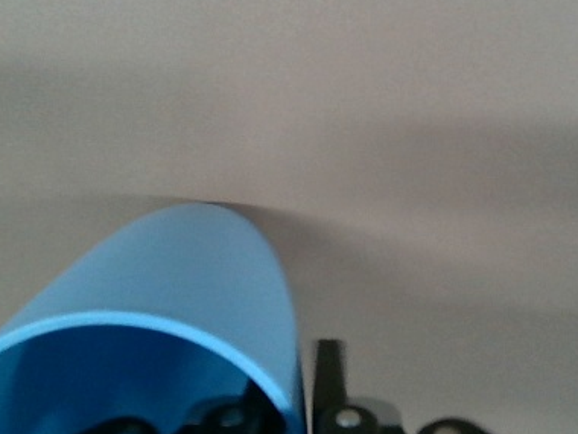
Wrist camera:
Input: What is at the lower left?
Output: It is a blue, hollow, rounded object that looks like a cup.
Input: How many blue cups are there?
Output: There is one blue cup.
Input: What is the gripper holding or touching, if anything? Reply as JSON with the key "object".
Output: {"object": "blue cup"}
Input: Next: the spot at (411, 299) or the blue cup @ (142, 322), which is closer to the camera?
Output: blue cup @ (142, 322)
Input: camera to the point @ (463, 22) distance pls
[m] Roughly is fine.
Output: 0.18
